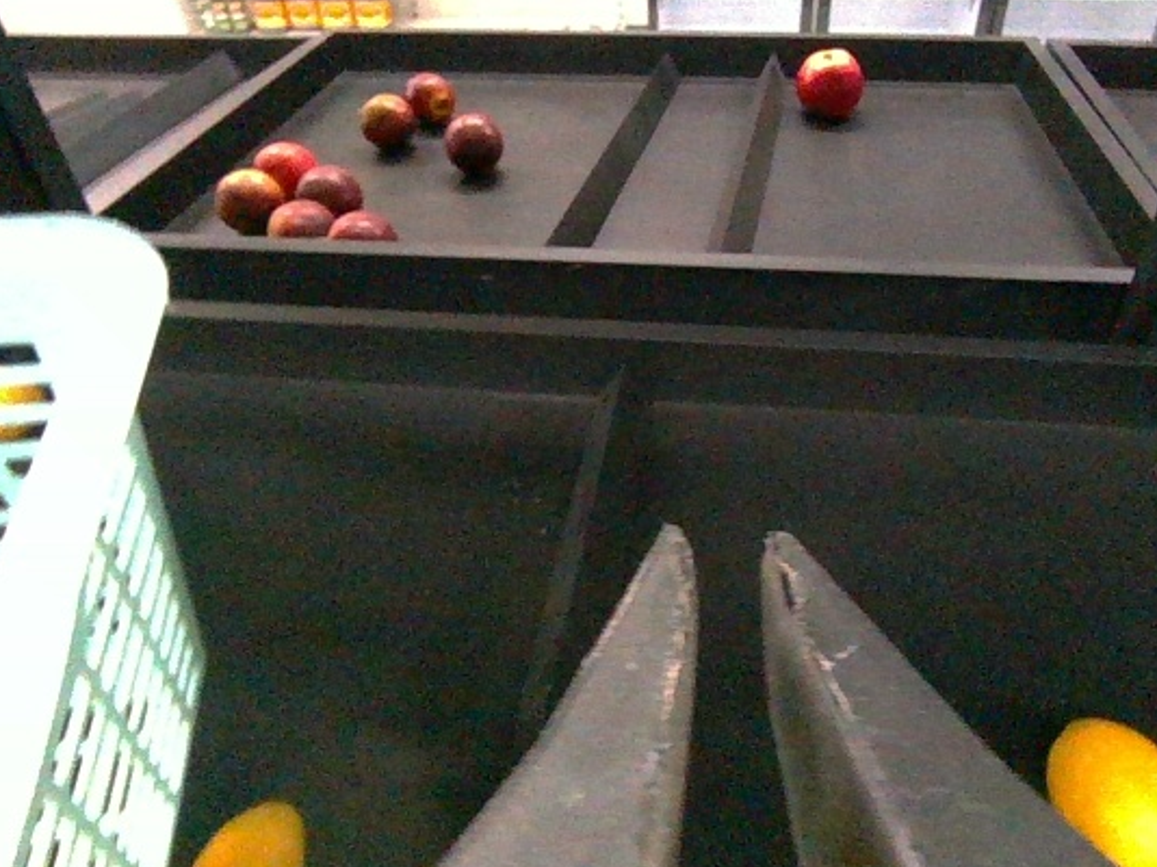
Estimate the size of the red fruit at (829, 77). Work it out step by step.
Physical size ≈ 9.9 cm
Endpoints: (829, 50), (829, 118)
Size in the image = 118 - 50 = 68 px
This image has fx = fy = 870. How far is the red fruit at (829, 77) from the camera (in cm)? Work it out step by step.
Depth = focal length · physical size / size in the image = 870 · 9.9 / 68 = 126.7 cm
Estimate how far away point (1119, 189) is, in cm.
101.5
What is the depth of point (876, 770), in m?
0.06
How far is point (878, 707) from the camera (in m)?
0.07
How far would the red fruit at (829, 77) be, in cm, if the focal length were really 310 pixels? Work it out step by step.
Depth = focal length · physical size / size in the image = 310 · 9.9 / 68 = 45.1 cm
